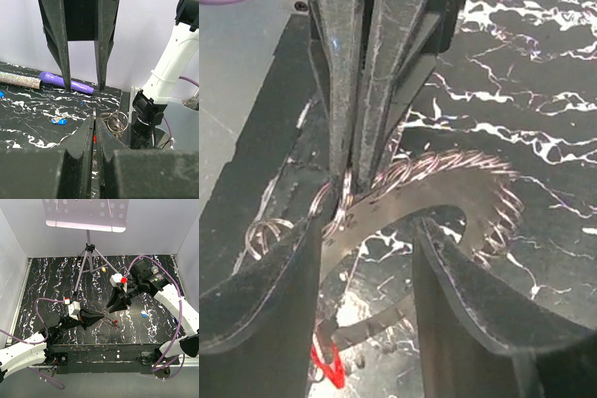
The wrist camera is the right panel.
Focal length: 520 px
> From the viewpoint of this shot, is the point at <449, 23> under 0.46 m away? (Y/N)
Y.
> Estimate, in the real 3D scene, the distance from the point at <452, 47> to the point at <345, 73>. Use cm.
Around 37.1 cm.
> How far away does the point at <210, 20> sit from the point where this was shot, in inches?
Around 21.8 in.
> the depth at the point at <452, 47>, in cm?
Around 51.3 cm.
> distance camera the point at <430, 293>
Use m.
Around 0.110 m.
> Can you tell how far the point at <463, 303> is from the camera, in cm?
Around 8.8 cm.
